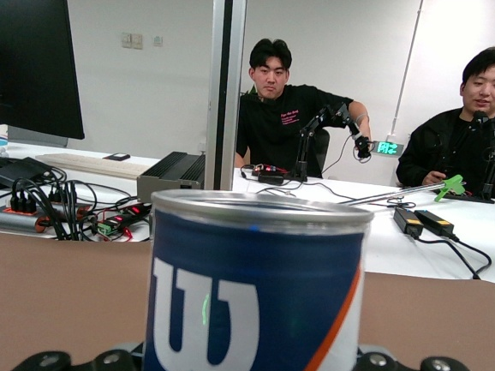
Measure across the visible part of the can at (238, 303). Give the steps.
True size ~ 6.4 cm
Edges: (149, 298), (360, 311)
Size in the image = sqrt((360 - 149)**2 + (311 - 298)**2) = 211 px
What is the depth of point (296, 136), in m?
1.595
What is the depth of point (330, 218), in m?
0.089
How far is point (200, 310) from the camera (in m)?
0.087
